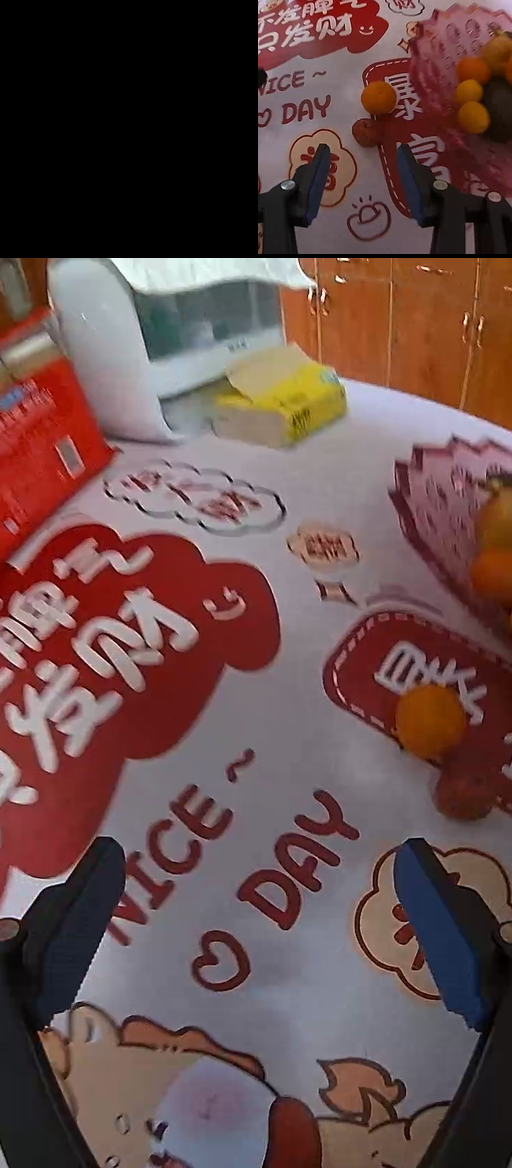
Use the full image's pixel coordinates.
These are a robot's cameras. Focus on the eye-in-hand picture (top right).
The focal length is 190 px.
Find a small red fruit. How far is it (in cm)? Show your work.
Location: (366, 133)
Endpoints: (366, 118), (366, 147)
Size in the image = 147 - 118 = 29 px
Physical size ≈ 3.0 cm
Distance = focal length · physical size / size in the image = 190 · 3.0 / 29 = 19.7 cm
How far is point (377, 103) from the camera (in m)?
0.201
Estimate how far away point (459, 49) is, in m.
0.232
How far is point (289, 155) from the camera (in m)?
0.205
